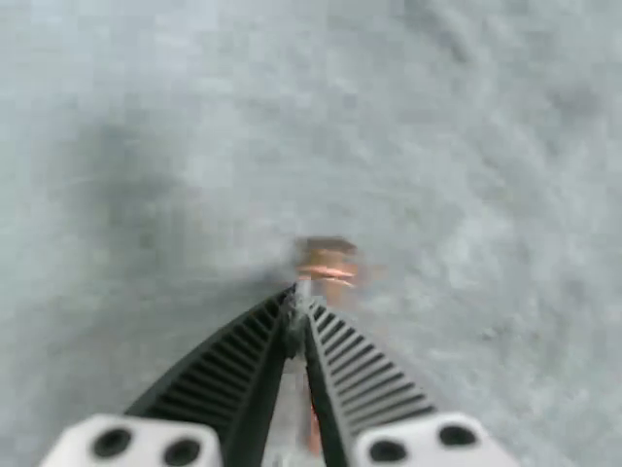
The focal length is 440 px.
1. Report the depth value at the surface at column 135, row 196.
Roughly 15.0cm.
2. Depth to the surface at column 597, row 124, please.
Roughly 11.0cm.
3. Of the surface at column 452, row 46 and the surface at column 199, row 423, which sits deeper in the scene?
The surface at column 452, row 46.
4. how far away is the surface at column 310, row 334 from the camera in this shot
Roughly 11.1cm.
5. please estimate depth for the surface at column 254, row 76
Roughly 13.1cm.
